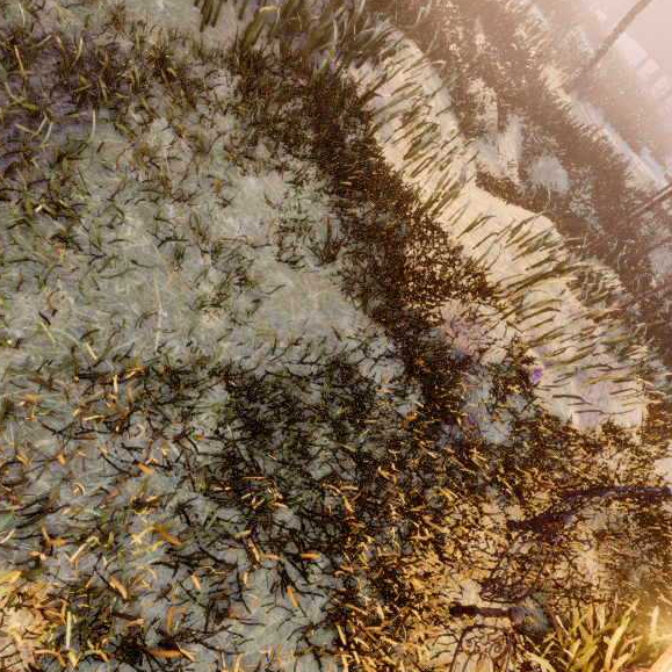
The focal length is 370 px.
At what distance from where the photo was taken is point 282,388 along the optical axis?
442cm

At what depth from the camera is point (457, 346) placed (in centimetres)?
711

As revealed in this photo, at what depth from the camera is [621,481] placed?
8.90 meters

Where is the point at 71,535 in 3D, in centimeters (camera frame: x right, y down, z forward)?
(-181, 137, 252)

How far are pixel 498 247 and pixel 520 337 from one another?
332 cm

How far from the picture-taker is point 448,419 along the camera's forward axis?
6542 mm

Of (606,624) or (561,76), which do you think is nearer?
(606,624)

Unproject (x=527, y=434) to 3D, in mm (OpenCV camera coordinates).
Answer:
(4267, 2205, 8165)

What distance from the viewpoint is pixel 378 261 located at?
24.5ft

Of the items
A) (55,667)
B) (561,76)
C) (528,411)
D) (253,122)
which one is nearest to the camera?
(55,667)

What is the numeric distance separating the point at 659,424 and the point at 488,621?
891cm

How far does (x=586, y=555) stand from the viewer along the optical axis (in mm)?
7510

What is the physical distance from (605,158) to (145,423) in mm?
25492

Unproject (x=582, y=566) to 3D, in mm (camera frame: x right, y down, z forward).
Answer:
(4805, 4513, 7069)

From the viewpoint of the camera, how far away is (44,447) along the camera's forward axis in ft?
9.41

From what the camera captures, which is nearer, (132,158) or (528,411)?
(132,158)

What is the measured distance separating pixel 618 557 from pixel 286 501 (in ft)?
27.2

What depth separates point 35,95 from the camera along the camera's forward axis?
4.22 meters

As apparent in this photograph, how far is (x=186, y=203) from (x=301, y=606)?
4.75m

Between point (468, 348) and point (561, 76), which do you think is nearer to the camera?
point (468, 348)

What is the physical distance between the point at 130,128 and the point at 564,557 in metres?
10.2

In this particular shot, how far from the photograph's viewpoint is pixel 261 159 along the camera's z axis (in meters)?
5.67

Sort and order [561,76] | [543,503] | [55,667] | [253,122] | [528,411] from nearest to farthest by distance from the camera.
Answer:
[55,667], [253,122], [543,503], [528,411], [561,76]
